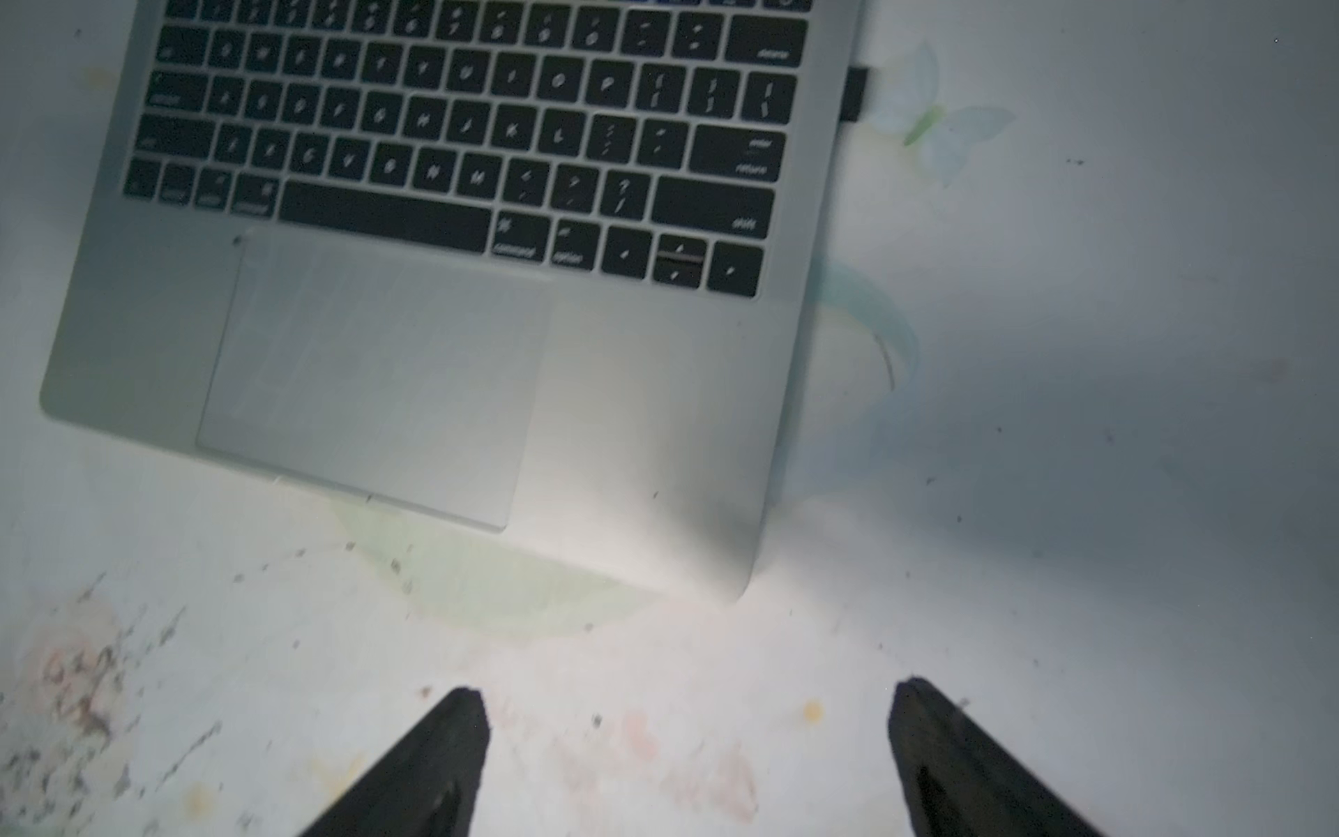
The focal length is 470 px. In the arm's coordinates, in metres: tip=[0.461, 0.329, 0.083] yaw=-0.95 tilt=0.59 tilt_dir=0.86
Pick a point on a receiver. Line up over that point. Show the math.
Receiver: at (855, 93)
Spot straight below the gripper: (708, 612)
Offset right in the picture ~ 0.051 m
Offset up in the picture ~ 0.165 m
Picture right, in the arm's axes = (cos(yaw), sin(yaw)) = (cos(-0.95), sin(-0.95)) = (0.582, -0.813)
Picture up, in the arm's axes = (-sin(yaw), cos(yaw)) = (0.813, 0.582)
Move = offset right * picture right + offset up * picture up = 0.051 * (0.582, -0.813) + 0.165 * (0.813, 0.582) = (0.164, 0.055) m
Target = tip + move = (0.461, 0.329) + (0.164, 0.055) = (0.625, 0.384) m
Distance to move = sqrt(0.164**2 + 0.055**2) = 0.173 m
Already lined up (within 0.02 m)? 0.173 >= 0.02, so no
